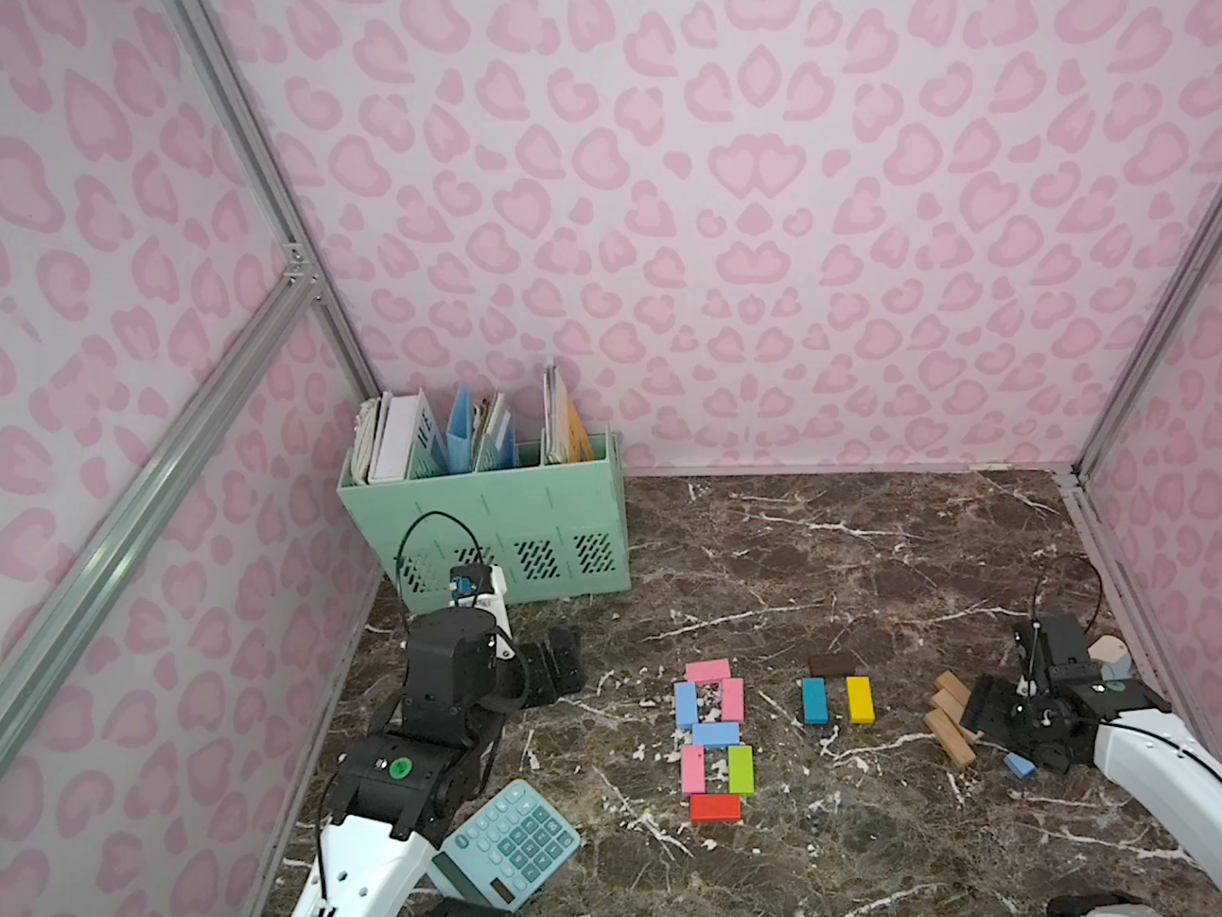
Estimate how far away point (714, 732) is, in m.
0.922
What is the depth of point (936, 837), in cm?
84.8
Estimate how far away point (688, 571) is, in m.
1.104
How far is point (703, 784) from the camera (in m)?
0.880
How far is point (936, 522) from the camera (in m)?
1.170
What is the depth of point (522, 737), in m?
0.931
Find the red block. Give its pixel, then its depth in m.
(709, 807), 0.867 m
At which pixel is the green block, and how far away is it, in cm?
(741, 760), 90.3 cm
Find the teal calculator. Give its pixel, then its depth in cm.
(507, 851), 82.0 cm
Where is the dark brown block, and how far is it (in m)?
(822, 663), 0.993 m
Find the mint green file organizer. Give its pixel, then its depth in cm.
(556, 528), 95.4 cm
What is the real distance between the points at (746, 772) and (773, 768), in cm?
3.8
